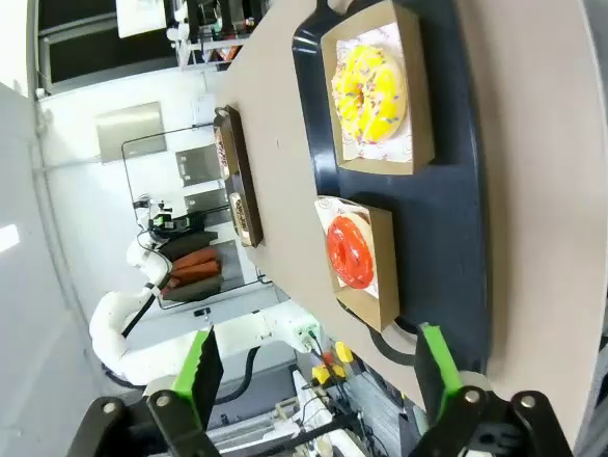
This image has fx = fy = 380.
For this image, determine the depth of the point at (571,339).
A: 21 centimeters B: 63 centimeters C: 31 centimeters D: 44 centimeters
A

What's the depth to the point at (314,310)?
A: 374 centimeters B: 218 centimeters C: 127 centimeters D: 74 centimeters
D

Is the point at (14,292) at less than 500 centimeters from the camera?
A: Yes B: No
A

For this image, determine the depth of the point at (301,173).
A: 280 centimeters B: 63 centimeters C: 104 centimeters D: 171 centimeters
B

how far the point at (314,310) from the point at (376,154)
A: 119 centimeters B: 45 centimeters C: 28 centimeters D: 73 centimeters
B

